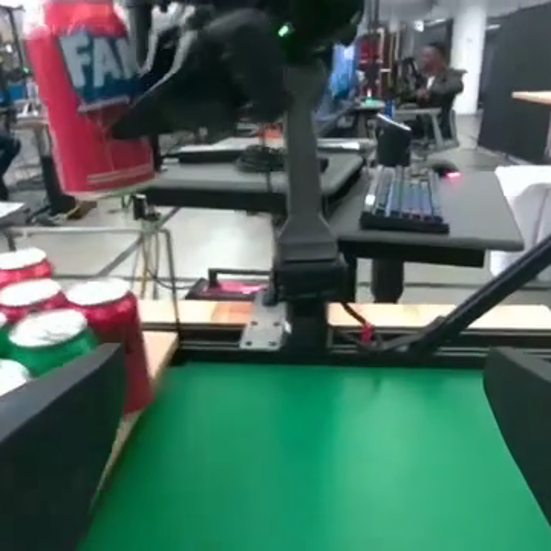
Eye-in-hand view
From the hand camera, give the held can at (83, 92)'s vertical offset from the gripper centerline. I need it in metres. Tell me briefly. 0.060 metres up in the tool frame.
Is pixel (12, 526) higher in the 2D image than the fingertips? No.
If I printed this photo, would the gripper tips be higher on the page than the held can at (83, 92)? No.
